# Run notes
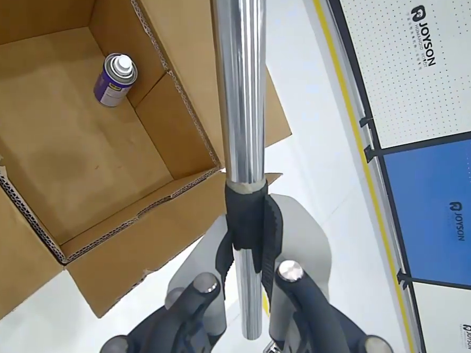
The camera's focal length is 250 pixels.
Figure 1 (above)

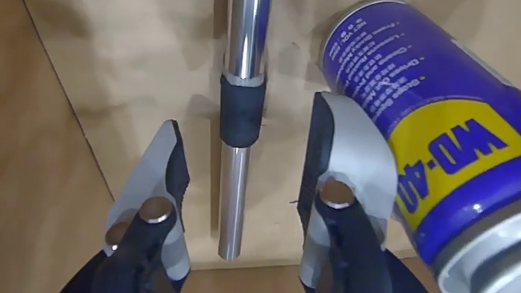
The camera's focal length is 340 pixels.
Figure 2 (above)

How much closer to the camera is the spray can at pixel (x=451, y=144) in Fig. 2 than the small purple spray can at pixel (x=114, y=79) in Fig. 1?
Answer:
263 mm
